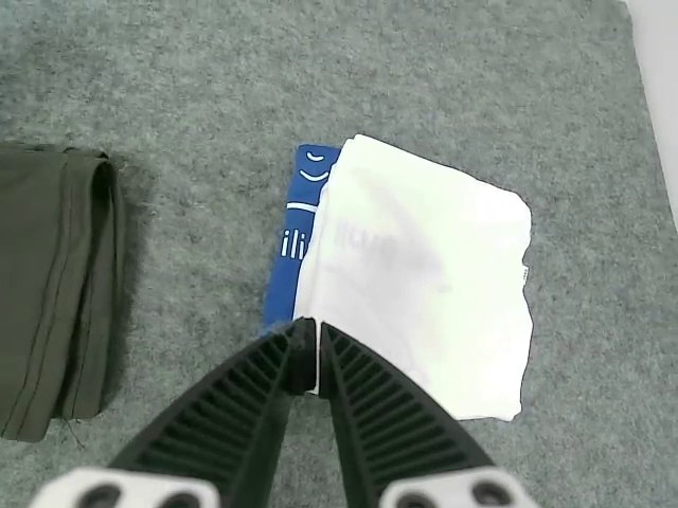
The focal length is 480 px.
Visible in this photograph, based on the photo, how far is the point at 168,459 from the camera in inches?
3.21

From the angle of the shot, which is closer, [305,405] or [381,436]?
[381,436]

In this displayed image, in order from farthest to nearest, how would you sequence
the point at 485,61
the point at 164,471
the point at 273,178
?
1. the point at 485,61
2. the point at 273,178
3. the point at 164,471

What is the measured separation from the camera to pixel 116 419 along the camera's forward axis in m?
0.279

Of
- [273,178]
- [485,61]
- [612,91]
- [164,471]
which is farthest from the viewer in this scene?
[612,91]

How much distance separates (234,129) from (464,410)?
247 mm

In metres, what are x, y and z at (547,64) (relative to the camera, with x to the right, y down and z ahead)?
(0.193, -0.187, 0.469)

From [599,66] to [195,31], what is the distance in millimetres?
396

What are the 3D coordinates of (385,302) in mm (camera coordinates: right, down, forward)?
(22, 29, 291)

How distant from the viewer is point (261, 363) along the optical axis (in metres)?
0.116

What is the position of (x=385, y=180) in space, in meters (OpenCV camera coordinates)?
(0.023, -0.048, 0.308)

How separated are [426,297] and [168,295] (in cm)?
16.3

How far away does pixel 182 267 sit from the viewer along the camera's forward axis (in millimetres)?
312

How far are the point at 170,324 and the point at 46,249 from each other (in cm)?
8.5

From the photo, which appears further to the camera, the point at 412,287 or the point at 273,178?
the point at 273,178

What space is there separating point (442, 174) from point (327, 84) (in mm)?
133

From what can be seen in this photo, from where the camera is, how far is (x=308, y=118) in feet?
1.214

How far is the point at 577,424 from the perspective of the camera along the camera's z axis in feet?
1.239

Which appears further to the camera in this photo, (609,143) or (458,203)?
(609,143)

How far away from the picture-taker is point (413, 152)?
15.42 inches

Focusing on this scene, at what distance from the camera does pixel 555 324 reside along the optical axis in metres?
0.395

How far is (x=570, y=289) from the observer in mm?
409

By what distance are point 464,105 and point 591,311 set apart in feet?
0.689
